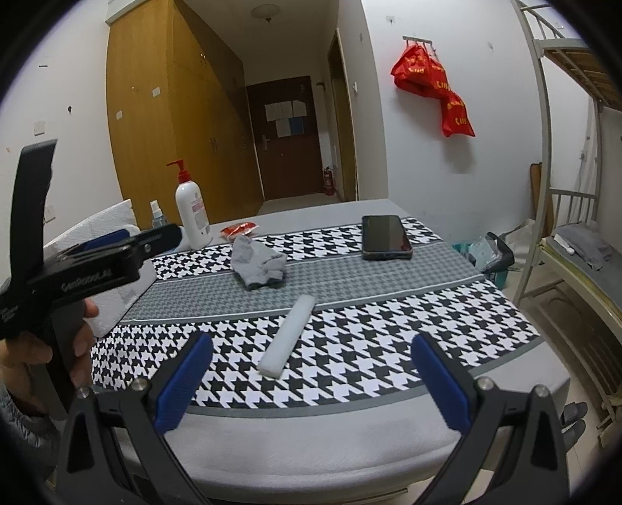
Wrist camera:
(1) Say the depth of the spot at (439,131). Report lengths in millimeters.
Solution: 1134 mm
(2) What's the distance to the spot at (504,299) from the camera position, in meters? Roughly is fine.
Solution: 0.22 m
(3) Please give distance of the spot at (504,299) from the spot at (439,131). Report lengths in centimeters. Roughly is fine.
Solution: 137 cm
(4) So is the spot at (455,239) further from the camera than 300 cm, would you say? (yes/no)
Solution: No
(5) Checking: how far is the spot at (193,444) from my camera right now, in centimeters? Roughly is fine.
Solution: 13 cm
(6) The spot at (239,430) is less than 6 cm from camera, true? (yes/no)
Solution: No
